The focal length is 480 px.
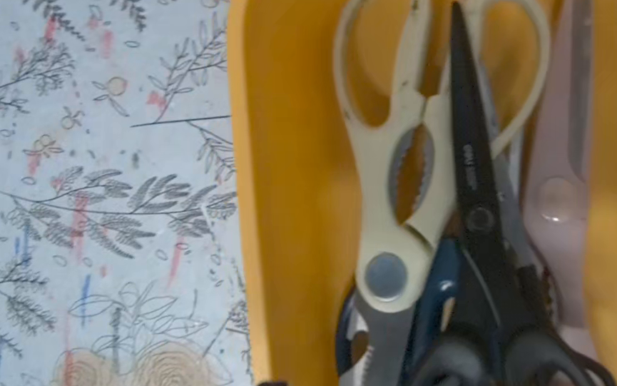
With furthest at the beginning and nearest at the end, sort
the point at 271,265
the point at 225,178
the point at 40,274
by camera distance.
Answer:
the point at 40,274, the point at 225,178, the point at 271,265

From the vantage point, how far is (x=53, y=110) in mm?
235

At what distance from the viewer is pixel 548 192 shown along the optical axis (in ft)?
0.568

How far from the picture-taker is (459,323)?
0.159 meters

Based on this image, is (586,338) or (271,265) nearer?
(271,265)

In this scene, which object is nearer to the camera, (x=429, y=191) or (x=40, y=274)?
(x=429, y=191)

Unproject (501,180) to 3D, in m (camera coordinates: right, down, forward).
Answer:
(0.070, -0.004, 0.166)

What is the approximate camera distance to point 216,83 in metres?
0.215

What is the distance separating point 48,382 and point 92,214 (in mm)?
71

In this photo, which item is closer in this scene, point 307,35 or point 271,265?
point 271,265

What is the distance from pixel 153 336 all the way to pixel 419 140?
141 millimetres

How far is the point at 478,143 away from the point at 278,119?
0.068 m

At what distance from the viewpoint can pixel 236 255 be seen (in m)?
0.218

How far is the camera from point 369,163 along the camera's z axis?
0.176m

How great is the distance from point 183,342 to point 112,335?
33mm

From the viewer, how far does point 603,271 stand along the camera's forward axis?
17.8 cm

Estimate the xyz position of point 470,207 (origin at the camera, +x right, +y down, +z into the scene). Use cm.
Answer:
(5.5, 0.4, 15.6)

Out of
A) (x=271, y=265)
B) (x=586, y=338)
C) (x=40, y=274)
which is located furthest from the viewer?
(x=40, y=274)

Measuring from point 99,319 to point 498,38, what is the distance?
0.677 feet

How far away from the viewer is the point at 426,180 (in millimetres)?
173

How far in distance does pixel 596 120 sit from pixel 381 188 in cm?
9.0

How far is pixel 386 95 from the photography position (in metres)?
0.194

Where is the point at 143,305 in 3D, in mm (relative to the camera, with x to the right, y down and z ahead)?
(-69, 44, 230)
